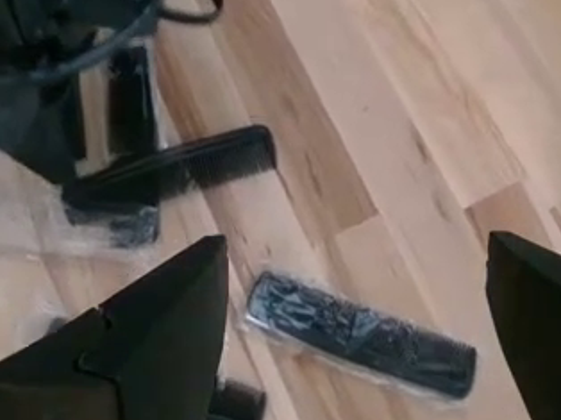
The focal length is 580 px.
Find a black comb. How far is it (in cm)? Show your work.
Pixel: (226, 156)
Edges: (66, 203), (271, 140)
Apparent size = sqrt((271 - 66)^2 + (203 - 140)^2) = 214 px
True size: about 12.6 cm
Depth = focal length * true size / apparent size = 580 * 12.6 / 214 = 34.1 cm
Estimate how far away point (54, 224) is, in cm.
33.8
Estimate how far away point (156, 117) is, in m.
0.356
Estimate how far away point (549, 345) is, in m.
0.083
